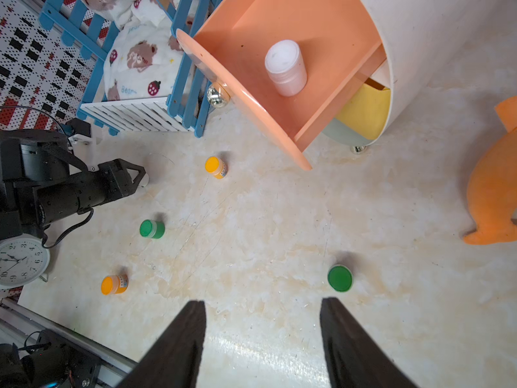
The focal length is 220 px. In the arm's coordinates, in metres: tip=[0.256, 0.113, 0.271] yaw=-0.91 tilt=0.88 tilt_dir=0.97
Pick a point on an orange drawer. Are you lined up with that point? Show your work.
Orange drawer: at (317, 33)
Spot straight below the gripper: (321, 291)
Error right in the image ≈ 0.035 m
Error up in the image ≈ 0.236 m
Image right, in the arm's axes = (cos(yaw), sin(yaw)) = (cos(-0.91), sin(-0.91)) = (0.614, -0.790)
Image up, in the arm's axes = (-sin(yaw), cos(yaw)) = (0.790, 0.614)
Move = error right · image right + error up · image up = 0.035 · (0.614, -0.790) + 0.236 · (0.790, 0.614) = (0.208, 0.117) m
Target = tip + move = (0.256, 0.113) + (0.208, 0.117) = (0.464, 0.230) m
Length of the move = √(0.208² + 0.117²) = 0.239 m
Lined up (within 0.02 m)? 0.239 ≥ 0.02, so no
